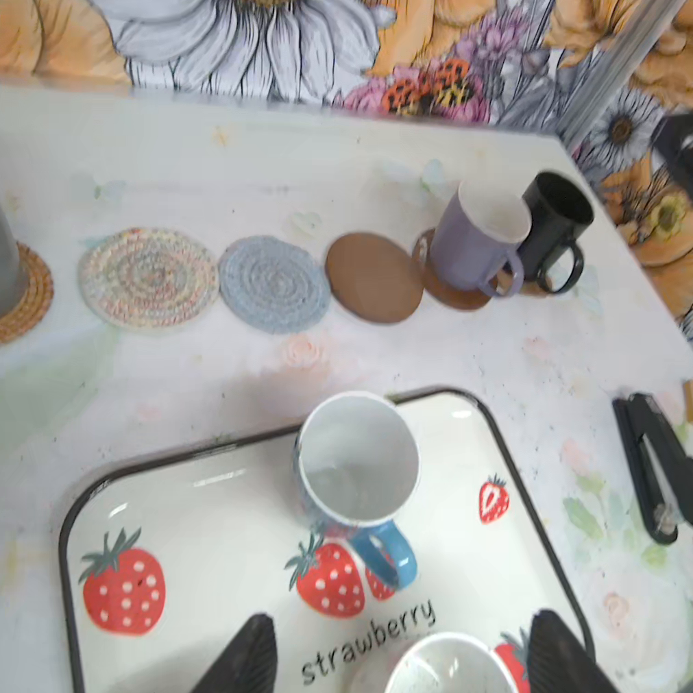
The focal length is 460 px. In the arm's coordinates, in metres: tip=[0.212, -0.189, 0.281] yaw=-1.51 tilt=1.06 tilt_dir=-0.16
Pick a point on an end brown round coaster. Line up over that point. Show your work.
End brown round coaster: at (373, 275)
Going straight down, the gripper lands at: (254, 676)
Offset right in the image ~ 0.070 m
Offset up in the image ~ 0.345 m
Image right, in the arm's axes = (cos(yaw), sin(yaw)) = (cos(-1.51), sin(-1.51)) = (0.061, -0.998)
Image up, in the arm's axes = (-sin(yaw), cos(yaw)) = (0.998, 0.061)
Move = offset right * image right + offset up * image up = 0.070 * (0.061, -0.998) + 0.345 * (0.998, 0.061) = (0.349, -0.049) m
New position = tip + move = (0.212, -0.189) + (0.349, -0.049) = (0.561, -0.238) m
Distance to move = sqrt(0.349**2 + (-0.049)**2) = 0.352 m
Lined up already (within 0.02 m)? 0.352 >= 0.02, so no
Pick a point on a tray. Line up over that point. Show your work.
Tray: at (213, 500)
Going straight down, the gripper lands at: (254, 676)
Offset right in the image ~ -0.046 m
Offset up in the image ~ 0.105 m
Image right, in the arm's axes = (cos(yaw), sin(yaw)) = (cos(-1.51), sin(-1.51)) = (0.061, -0.998)
Image up, in the arm's axes = (-sin(yaw), cos(yaw)) = (0.998, 0.061)
Move = offset right * image right + offset up * image up = -0.046 * (0.061, -0.998) + 0.105 * (0.998, 0.061) = (0.102, 0.052) m
New position = tip + move = (0.212, -0.189) + (0.102, 0.052) = (0.314, -0.137) m
Distance to move = sqrt(0.102**2 + 0.052**2) = 0.114 m
Lined up already (within 0.02 m)? 0.114 >= 0.02, so no
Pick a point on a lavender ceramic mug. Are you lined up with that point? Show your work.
Lavender ceramic mug: at (465, 251)
Going straight down, the gripper lands at: (254, 676)
Offset right in the image ~ 0.152 m
Offset up in the image ~ 0.353 m
Image right, in the arm's axes = (cos(yaw), sin(yaw)) = (cos(-1.51), sin(-1.51)) = (0.061, -0.998)
Image up, in the arm's axes = (-sin(yaw), cos(yaw)) = (0.998, 0.061)
Move = offset right * image right + offset up * image up = 0.152 * (0.061, -0.998) + 0.353 * (0.998, 0.061) = (0.362, -0.130) m
New position = tip + move = (0.212, -0.189) + (0.362, -0.130) = (0.574, -0.319) m
Distance to move = sqrt(0.362**2 + (-0.130)**2) = 0.385 m
Lined up (within 0.02 m)? 0.385 >= 0.02, so no
